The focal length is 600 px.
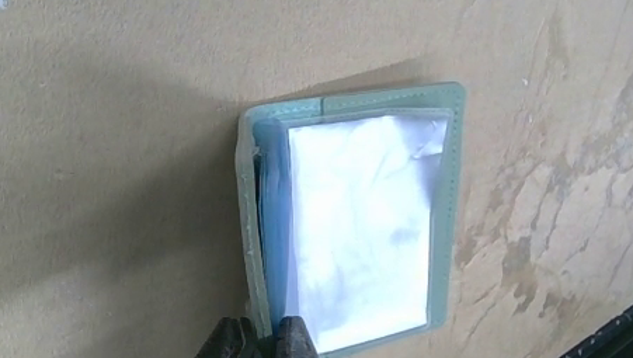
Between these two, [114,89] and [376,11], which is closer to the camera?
[114,89]

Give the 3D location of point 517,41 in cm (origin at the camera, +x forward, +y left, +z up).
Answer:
(27.4, -8.8, 6.0)

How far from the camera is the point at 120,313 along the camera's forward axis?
178mm

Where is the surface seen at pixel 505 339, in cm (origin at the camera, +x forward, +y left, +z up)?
(32.5, -10.3, -8.7)

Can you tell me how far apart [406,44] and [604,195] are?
197 mm

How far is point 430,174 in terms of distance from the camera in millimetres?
216

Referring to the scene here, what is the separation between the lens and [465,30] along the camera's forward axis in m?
0.251

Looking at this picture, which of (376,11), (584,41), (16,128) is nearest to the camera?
(16,128)

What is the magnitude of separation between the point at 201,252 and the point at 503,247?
0.172 metres

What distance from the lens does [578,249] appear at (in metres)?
0.355

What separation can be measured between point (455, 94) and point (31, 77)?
0.151 meters

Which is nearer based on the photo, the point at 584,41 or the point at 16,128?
the point at 16,128

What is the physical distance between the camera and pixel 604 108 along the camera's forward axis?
33.7 cm

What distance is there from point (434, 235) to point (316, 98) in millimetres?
67

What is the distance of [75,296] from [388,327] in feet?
0.365

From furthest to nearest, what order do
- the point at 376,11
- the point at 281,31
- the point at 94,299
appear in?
1. the point at 376,11
2. the point at 281,31
3. the point at 94,299

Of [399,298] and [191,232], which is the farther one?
[399,298]

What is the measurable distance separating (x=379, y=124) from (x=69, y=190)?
0.319 feet

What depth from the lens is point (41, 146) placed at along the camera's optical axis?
0.510 ft

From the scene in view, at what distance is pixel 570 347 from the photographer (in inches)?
14.90

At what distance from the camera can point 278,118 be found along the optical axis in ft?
0.627

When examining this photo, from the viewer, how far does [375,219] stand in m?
0.205

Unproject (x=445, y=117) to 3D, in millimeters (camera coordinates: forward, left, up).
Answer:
(218, -46, 22)
